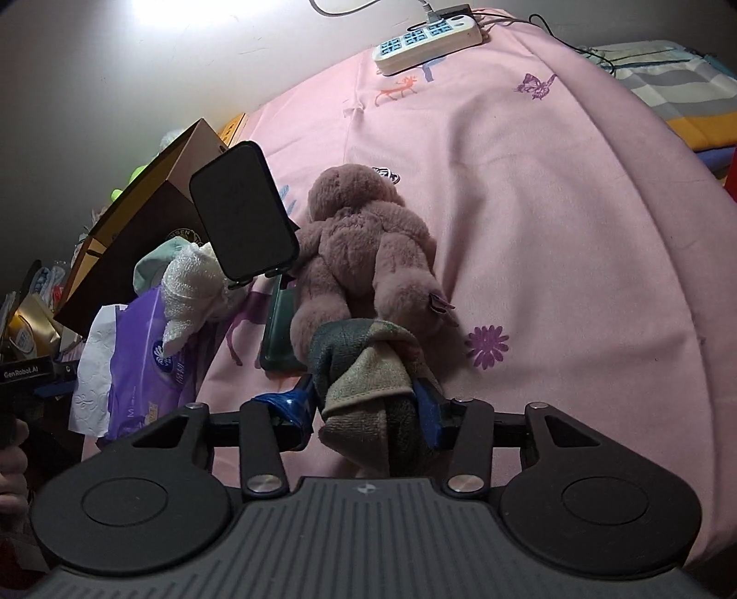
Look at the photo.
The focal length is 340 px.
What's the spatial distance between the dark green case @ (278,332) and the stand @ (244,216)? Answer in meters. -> Approx. 0.095 meters
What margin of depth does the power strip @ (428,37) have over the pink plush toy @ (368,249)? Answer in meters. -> Approx. 0.178 meters
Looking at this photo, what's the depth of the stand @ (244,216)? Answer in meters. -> Approx. 0.210 meters
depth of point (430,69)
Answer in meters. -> Approx. 0.399 meters
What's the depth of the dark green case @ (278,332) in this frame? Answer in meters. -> Approx. 0.260 meters
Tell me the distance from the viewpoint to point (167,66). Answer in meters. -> Approx. 0.526 meters
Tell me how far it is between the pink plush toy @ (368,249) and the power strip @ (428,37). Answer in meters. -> Approx. 0.409 meters
